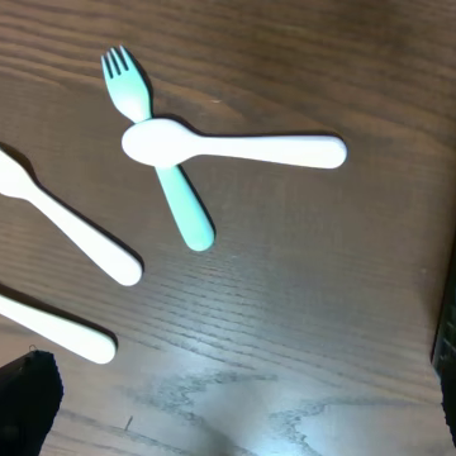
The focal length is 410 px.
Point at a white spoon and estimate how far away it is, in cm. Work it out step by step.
Position in the image: (158, 141)
Edges: (122, 142), (345, 144)
Span in the image = sqrt((345 - 122)^2 + (144 - 142)^2) = 223 px
Actual span ≈ 15.9 cm
Distance from the camera = focal length * actual span / span in the image = 410 * 15.9 / 223 = 29.2 cm
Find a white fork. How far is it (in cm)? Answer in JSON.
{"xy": [6, 176], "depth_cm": 30.6}
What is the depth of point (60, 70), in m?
0.30
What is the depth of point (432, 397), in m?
0.30
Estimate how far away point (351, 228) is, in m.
0.30
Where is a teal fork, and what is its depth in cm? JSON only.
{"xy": [128, 89], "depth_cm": 29.1}
